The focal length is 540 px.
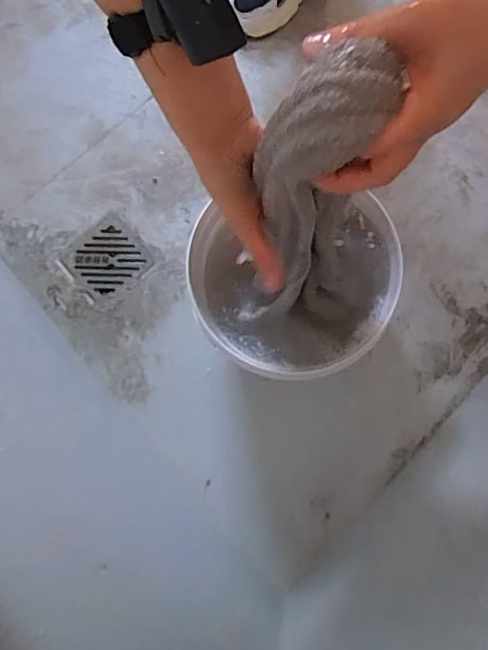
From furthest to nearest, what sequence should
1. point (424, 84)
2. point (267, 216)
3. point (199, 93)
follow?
point (267, 216) → point (199, 93) → point (424, 84)

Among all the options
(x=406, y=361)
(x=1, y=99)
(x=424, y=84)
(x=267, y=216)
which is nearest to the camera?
(x=424, y=84)

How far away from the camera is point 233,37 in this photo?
0.933 feet

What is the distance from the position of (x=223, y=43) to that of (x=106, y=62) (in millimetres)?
546

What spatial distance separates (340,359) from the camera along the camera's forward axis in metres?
0.55

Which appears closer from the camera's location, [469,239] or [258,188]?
[258,188]

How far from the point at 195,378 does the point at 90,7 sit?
0.56 meters

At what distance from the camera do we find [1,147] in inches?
30.19

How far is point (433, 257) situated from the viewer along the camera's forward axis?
27.66 inches

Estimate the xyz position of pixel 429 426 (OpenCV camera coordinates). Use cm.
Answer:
(23.2, 12.1, 68.8)

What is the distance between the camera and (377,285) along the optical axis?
1.802ft

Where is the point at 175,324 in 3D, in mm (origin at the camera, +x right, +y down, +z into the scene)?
(-88, -5, 726)

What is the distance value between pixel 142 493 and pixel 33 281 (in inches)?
11.99

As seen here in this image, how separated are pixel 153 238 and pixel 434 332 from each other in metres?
0.39

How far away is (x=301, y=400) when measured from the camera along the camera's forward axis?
72.2cm

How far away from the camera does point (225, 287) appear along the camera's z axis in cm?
59.8

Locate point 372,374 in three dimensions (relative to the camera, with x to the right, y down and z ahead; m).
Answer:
(0.168, 0.060, 0.712)

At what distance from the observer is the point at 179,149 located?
729 millimetres

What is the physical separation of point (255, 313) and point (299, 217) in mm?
221

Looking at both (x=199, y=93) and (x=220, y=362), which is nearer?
(x=199, y=93)

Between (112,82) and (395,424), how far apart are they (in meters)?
0.61

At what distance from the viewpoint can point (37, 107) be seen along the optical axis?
0.76 meters
